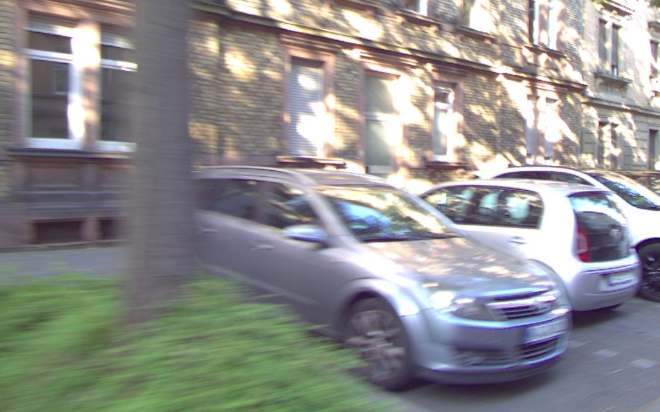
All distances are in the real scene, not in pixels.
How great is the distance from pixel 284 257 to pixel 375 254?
901mm

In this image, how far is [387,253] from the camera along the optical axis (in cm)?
428

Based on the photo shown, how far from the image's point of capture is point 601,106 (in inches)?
805

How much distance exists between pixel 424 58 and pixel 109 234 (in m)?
8.69

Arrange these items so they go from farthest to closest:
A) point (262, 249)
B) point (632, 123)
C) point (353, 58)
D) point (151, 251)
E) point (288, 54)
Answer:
point (632, 123) → point (353, 58) → point (288, 54) → point (262, 249) → point (151, 251)

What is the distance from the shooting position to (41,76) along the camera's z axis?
44.5ft

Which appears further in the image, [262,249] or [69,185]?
[69,185]

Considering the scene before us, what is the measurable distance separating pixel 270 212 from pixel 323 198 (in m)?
0.60

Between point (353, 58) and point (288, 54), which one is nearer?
point (288, 54)

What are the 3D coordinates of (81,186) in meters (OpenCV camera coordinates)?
(-3.96, -0.31, 9.68)

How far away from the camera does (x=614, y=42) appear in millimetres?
21293

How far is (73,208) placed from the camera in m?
9.52

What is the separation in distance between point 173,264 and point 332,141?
23.8 feet

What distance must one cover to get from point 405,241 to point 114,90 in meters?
12.0

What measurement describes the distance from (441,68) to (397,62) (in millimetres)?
1622

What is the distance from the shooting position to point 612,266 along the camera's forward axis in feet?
19.6

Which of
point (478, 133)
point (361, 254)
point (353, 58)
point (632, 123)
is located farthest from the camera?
point (632, 123)

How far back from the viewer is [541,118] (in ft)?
60.1

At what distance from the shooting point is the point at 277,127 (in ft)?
40.0

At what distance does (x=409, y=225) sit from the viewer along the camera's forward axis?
509 cm

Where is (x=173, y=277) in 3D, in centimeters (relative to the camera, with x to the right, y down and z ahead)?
(-163, 72, 637)

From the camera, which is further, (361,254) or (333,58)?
(333,58)

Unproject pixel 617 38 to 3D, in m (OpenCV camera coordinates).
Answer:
(10.46, -5.87, 21.65)
